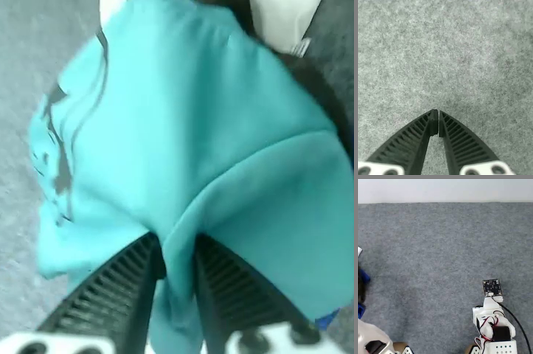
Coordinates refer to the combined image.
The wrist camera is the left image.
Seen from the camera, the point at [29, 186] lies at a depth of 30.6cm.
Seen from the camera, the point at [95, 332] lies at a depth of 8.0cm.
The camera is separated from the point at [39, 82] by 28.8cm.
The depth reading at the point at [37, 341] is 7.3cm.
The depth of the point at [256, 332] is 7.4cm.
